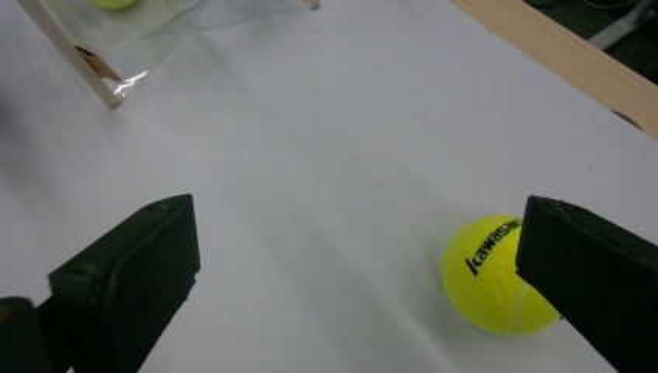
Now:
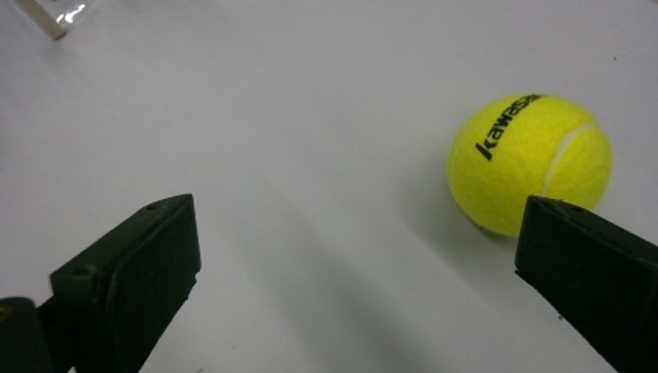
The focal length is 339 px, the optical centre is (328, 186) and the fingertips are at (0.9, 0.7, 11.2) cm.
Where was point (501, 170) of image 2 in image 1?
[484, 286]
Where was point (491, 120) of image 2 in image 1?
[479, 240]
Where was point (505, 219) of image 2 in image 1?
[486, 323]
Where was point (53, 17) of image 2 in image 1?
[111, 91]
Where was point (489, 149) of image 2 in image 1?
[476, 267]
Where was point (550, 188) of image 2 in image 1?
[520, 306]
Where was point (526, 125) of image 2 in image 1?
[505, 252]
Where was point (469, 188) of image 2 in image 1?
[459, 293]
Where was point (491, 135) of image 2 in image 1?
[478, 255]
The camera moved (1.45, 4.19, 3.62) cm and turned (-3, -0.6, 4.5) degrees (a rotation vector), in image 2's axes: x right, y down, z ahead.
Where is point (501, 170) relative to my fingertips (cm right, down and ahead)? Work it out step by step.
Match in image 1: (484, 286)
Lens distortion: small
Corrected for the turn = (484, 286) rotated by (3, 0.6, -4.5) degrees = (493, 255)
Shift in y = 255 - 170 = 85 px
Pixels from centre = 255 - 186 = 69 px
Depth = (focal length * move down - pixels from centre * move ahead) / shift = (339 * 4.19 - 69 * 3.62) / 85 = (1420.41 - 249.78) / 85 = 1170.63 / 85 = 13.8 cm
Right of the camera = (x - centre x) * depth / focal length = (501 - 328) * 13.8 / 339 = 7.0 cm
Down from the camera = (y - centre y) * depth / focal length = (170 - 186) * 13.8 / 339 = -0.7 cm
From the fingertips = (right, down, depth) - fingertips = (7.0, -0.7, 13.8) - (0.9, 0.7, 11.2) = (6.1, -1.4, 2.6) cm
Between the fingers? no
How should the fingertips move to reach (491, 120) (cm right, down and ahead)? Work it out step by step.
Match in image 1: (479, 240)
Lens distortion: small
Corrected for the turn = (479, 240) rotated by (3, 0.6, -4.5) degrees = (485, 210)
Shift in y = 210 - 120 = 90 px
Pixels from centre = 210 - 186 = 24 px
Depth = (focal length * move down - pixels from centre * move ahead) / shift = (339 * 4.19 - 24 * 3.62) / 90 = (1420.41 - 86.88) / 90 = 1333.53 / 90 = 14.8 cm
Right of the camera = (x - centre x) * depth / focal length = (491 - 328) * 14.8 / 339 = 7.1 cm
Down from the camera = (y - centre y) * depth / focal length = (120 - 186) * 14.8 / 339 = -2.9 cm
From the fingertips = (right, down, depth) - fingertips = (7.1, -2.9, 14.8) - (0.9, 0.7, 11.2) = (6.2, -3.6, 3.6) cm
Between the fingers? no
